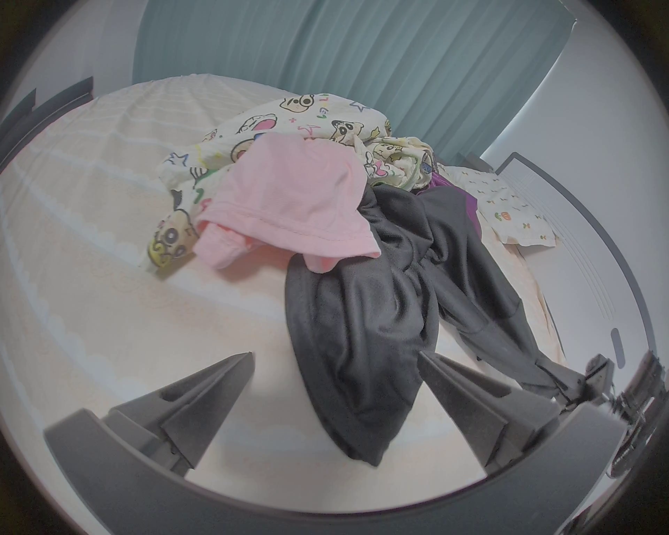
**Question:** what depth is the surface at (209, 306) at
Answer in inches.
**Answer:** About 3.8in.

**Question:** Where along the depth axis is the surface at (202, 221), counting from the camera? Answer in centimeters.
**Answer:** About 9.0cm.

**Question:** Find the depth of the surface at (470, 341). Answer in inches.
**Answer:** About 6.4in.

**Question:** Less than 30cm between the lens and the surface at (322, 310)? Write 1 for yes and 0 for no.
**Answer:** 1

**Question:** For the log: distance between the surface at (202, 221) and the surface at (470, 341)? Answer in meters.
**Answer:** About 0.264m.

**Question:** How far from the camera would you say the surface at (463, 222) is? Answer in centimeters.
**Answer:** About 17.9cm.

